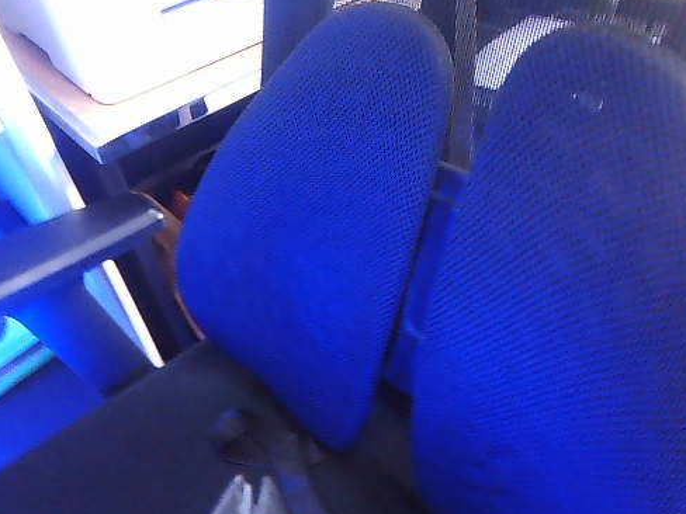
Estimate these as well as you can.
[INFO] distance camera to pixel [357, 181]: 40.0 centimetres
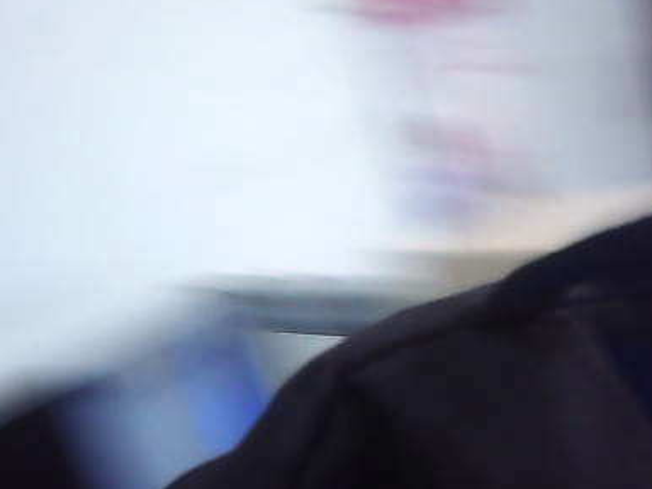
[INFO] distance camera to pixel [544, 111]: 128.6 centimetres
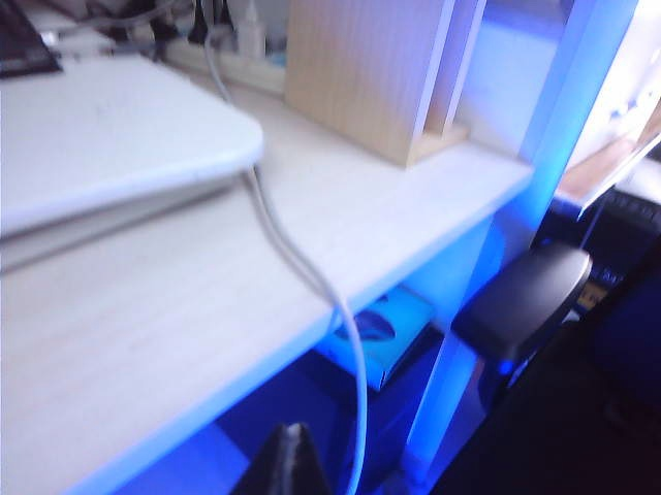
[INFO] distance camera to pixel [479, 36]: 51.7 centimetres
